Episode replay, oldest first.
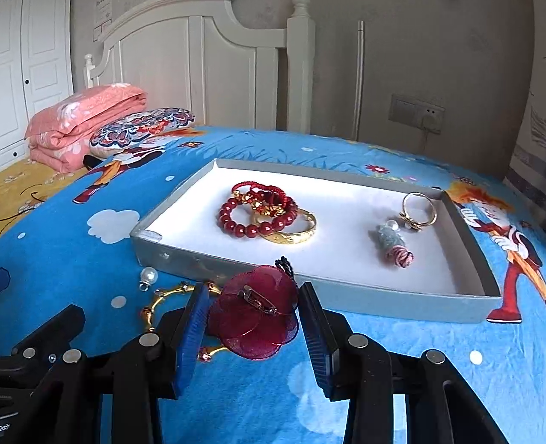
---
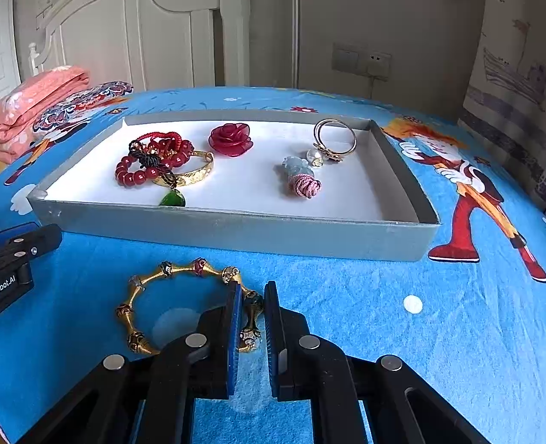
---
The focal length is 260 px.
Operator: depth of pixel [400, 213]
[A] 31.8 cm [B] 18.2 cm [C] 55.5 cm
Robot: [B] 18.2 cm
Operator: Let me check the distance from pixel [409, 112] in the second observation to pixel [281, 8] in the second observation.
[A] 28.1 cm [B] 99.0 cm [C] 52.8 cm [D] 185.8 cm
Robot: [C] 52.8 cm
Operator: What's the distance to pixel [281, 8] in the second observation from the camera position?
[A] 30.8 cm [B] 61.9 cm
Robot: [B] 61.9 cm
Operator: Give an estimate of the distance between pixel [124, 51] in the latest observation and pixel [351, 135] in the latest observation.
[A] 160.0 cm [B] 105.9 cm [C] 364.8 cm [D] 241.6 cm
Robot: [B] 105.9 cm
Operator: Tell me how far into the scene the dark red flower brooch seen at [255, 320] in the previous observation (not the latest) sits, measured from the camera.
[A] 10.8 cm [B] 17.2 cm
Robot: [A] 10.8 cm
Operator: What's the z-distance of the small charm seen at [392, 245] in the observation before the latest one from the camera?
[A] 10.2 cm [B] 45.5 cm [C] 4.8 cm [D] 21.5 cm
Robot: [D] 21.5 cm
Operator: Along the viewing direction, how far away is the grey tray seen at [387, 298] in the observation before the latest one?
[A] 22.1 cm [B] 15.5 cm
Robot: [B] 15.5 cm
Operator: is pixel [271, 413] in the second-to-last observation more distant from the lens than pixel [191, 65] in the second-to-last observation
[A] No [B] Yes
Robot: [A] No
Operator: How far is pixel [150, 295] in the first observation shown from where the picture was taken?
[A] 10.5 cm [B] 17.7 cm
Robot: [B] 17.7 cm
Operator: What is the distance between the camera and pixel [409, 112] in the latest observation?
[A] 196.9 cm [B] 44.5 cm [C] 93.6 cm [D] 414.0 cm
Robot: [B] 44.5 cm
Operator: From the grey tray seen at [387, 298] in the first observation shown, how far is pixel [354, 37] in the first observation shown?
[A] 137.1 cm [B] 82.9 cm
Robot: [B] 82.9 cm
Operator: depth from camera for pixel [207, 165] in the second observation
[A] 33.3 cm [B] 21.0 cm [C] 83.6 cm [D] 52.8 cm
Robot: [B] 21.0 cm
